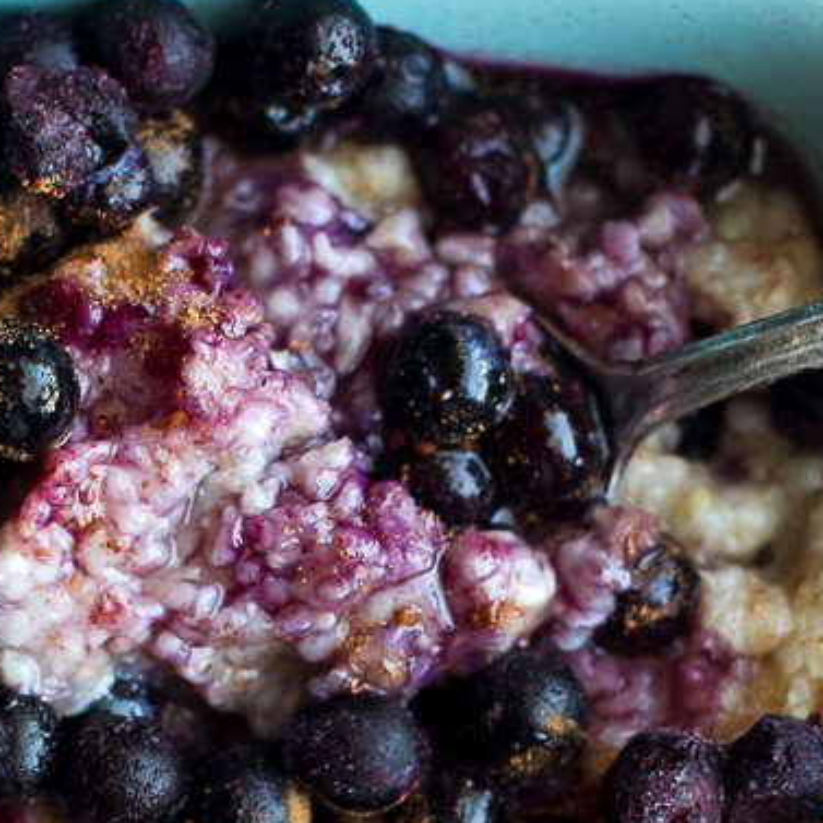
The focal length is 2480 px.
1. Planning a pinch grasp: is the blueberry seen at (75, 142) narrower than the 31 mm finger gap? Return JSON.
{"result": true}
